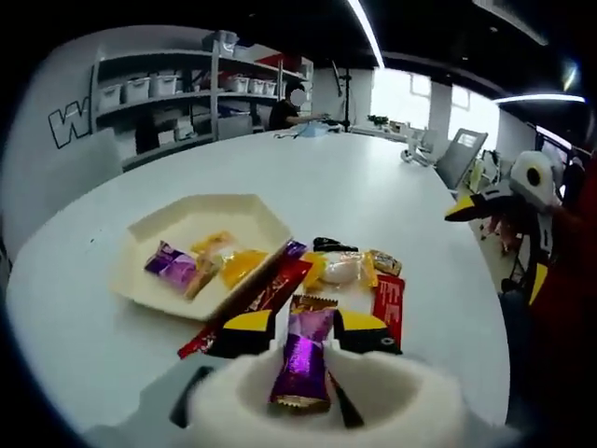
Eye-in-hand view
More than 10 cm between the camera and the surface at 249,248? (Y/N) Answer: Y
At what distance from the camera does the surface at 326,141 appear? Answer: It's roughly 100.8 cm from the lens.
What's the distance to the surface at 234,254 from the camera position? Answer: Roughly 17.4 cm.
